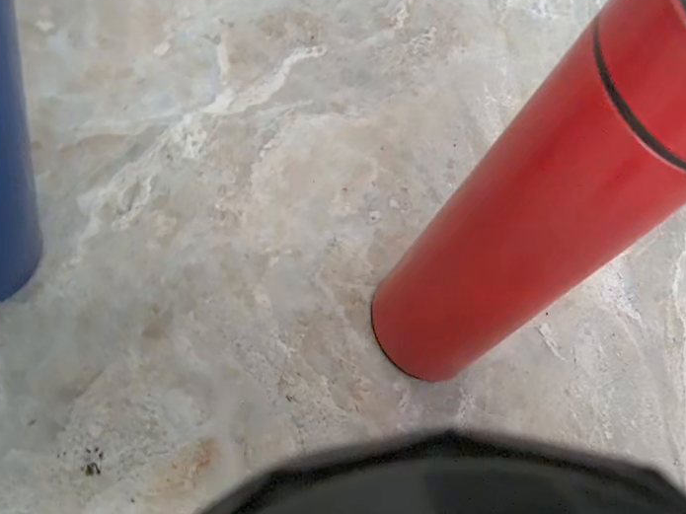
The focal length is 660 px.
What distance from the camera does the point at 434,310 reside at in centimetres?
30.1

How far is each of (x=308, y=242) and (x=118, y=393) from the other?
0.118 meters

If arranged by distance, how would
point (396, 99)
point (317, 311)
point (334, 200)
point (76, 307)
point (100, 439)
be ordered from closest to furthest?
point (100, 439) → point (76, 307) → point (317, 311) → point (334, 200) → point (396, 99)

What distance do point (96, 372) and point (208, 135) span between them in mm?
133

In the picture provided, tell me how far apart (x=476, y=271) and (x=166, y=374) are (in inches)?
5.74

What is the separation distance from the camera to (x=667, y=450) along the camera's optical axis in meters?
0.378

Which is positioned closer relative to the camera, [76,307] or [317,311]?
[76,307]

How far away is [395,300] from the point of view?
327 mm

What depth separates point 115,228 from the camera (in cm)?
33.6

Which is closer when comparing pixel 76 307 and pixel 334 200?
pixel 76 307

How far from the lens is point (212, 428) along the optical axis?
0.305 meters

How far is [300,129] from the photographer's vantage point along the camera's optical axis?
39.6cm

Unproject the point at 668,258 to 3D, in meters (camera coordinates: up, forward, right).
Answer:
(-0.002, 0.452, 0.237)

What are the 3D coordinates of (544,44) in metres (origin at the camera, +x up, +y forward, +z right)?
(0.150, 0.511, 0.157)

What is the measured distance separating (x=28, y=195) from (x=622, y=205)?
0.218 m

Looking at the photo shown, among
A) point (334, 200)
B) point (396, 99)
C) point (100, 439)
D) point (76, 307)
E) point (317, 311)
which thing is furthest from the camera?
point (396, 99)

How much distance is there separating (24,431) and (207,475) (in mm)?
73

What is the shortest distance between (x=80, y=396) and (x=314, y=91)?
209mm

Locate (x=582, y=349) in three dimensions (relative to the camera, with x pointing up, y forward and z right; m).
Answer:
(-0.055, 0.391, 0.150)

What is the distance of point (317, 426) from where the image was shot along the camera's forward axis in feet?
1.049

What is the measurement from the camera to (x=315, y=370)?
332 millimetres

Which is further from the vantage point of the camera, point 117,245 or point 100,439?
point 117,245

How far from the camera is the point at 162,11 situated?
1.317 feet
